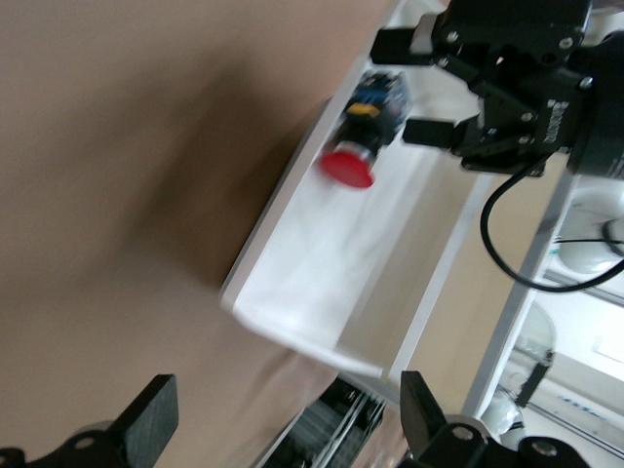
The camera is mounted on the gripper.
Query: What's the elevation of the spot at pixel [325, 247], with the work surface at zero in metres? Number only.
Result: 0.14
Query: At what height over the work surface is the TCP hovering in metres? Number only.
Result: 0.22
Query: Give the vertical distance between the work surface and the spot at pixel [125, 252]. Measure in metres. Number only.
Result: 0.00
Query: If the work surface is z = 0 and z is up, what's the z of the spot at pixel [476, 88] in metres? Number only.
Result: 0.22
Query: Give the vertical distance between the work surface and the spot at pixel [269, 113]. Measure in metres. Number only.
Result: 0.00
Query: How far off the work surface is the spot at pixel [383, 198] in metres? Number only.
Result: 0.14
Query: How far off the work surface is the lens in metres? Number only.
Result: 0.29
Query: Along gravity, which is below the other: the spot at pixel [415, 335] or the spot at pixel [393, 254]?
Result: spot at pixel [393, 254]
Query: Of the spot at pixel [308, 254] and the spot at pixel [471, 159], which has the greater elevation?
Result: spot at pixel [471, 159]
